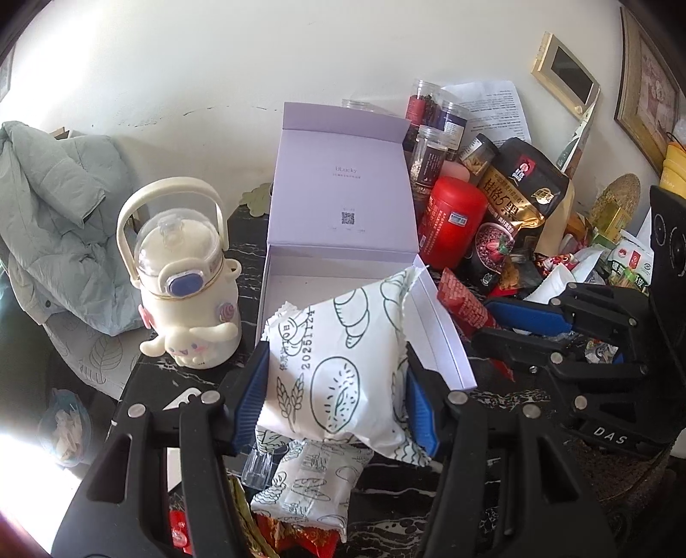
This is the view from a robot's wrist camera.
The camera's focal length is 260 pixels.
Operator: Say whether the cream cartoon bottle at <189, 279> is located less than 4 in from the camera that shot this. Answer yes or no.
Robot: No.
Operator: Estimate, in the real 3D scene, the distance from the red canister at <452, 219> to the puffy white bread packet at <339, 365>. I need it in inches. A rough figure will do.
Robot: 15
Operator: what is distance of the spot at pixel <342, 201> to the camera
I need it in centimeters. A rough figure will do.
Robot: 39
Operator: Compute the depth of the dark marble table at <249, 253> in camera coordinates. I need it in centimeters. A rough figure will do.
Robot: 42
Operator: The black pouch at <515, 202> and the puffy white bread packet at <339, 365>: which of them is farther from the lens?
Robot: black pouch
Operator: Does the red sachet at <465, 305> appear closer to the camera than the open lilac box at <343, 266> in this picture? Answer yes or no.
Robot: Yes.
